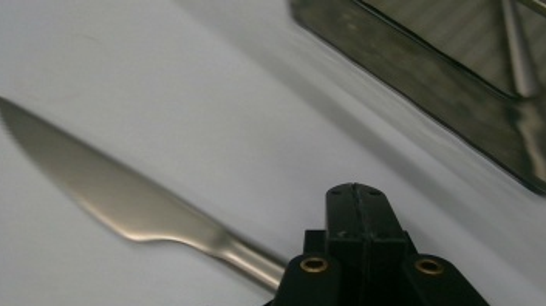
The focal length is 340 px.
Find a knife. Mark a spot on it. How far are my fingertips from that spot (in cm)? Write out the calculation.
Where the fingertips would meet: at (344, 205), depth ≈ 11.2 cm
Knife: at (144, 212), depth ≈ 12.6 cm
Forward = object depth − fingertip depth = 12.6 − 11.2 = 1.4 cm
Right of the fingertips ≈ -7.4 cm
Down from the fingertips ≈ 0.4 cm
Distance = √(forward² + right² + down²) = √(1.4² + (-7.4)² + 0.4²) = 7.5 cm
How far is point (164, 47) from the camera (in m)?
0.159
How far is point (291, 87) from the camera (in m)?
0.151
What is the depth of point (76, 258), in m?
0.119
